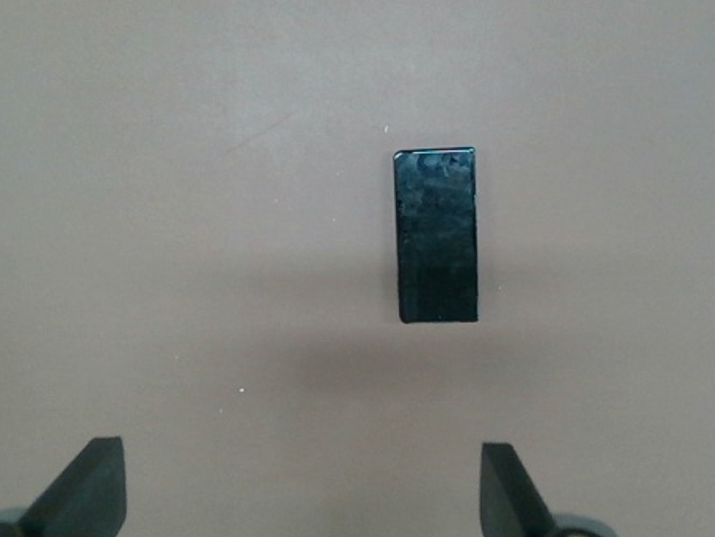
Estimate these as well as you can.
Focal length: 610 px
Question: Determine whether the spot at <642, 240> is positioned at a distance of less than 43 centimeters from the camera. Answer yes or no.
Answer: No.

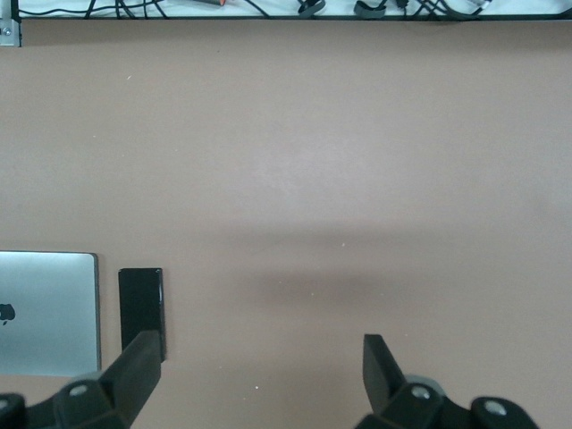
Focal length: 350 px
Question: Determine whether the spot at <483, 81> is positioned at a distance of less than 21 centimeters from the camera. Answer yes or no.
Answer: No.

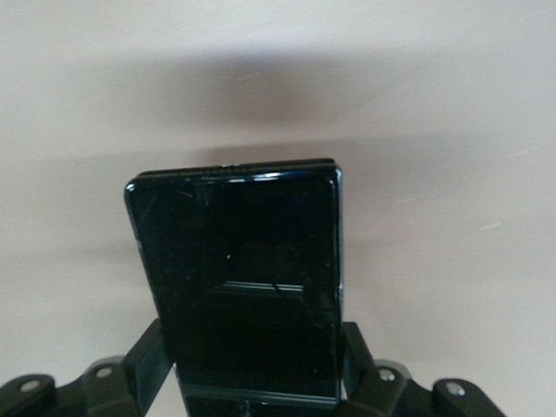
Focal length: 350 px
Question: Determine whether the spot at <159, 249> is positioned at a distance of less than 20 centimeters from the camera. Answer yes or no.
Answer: Yes.

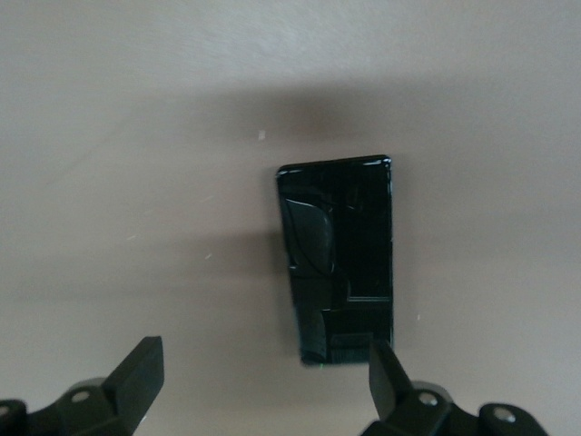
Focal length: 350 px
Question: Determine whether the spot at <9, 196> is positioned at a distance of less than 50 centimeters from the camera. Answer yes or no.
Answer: Yes.

